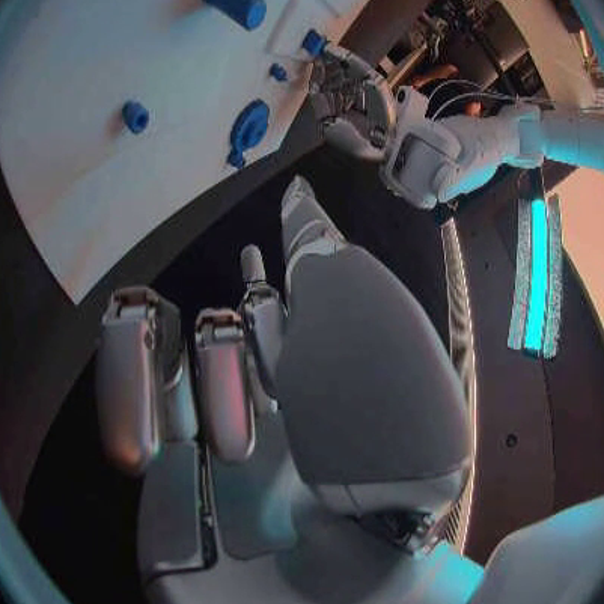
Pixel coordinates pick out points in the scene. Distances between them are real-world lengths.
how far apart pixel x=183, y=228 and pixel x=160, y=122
roughly 18.7cm

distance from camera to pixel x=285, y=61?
roughly 16.8cm

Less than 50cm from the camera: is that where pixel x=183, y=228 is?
yep

